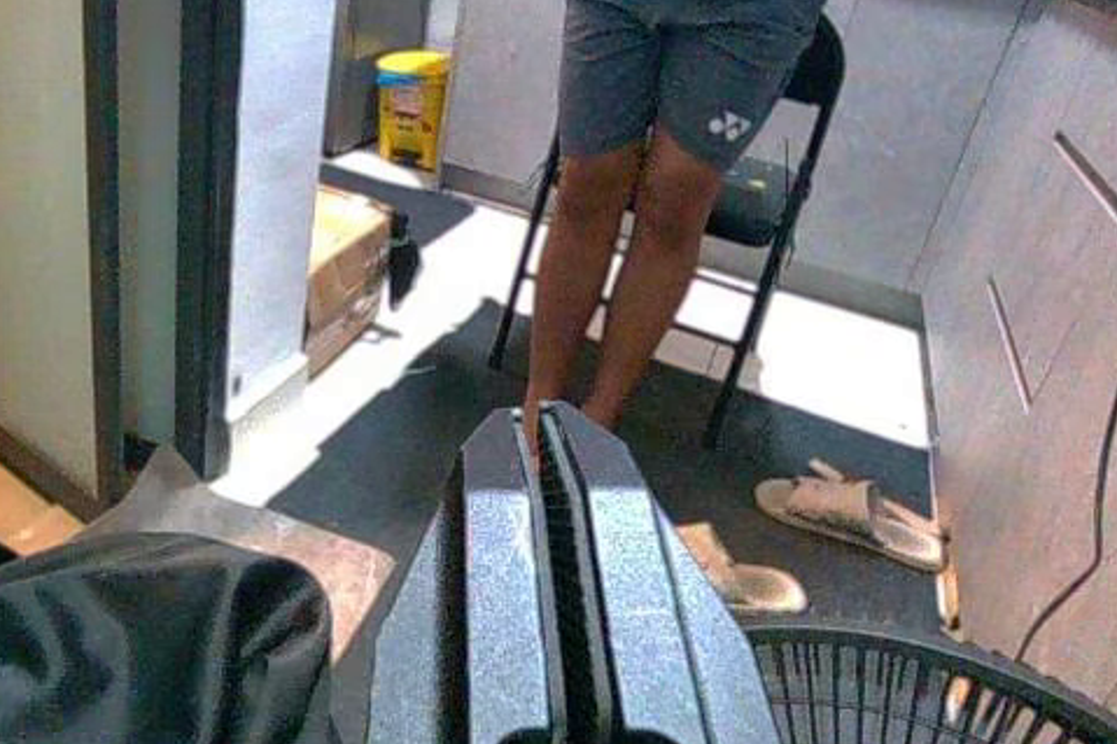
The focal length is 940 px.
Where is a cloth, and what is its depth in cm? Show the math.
Position in the image: (686, 36)
Edges: (566, 39), (793, 63)
Size in pixels = sqrt((793 - 566)^2 + (63 - 39)^2) = 228 px
True size: about 30.0 cm
Depth = focal length * true size / size in pixels = 940 * 30.0 / 228 = 123.7 cm
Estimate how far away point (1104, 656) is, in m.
0.83
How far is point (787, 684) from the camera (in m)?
0.37
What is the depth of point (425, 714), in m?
0.07
